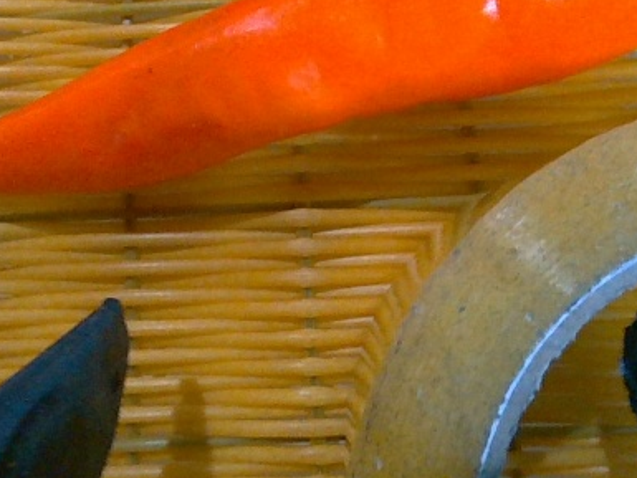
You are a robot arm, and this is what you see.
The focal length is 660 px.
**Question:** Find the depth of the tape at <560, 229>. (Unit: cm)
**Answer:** 8 cm or so.

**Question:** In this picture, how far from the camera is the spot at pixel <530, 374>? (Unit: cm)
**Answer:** The spot at pixel <530, 374> sits about 8 cm away.

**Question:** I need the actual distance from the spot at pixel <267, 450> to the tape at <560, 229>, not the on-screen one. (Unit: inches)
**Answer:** ~3 in

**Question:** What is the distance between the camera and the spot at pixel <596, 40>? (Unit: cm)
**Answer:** About 10 cm.

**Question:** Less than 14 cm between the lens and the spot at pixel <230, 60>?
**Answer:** Yes.

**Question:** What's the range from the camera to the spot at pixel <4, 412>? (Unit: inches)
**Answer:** The depth is 3 in.

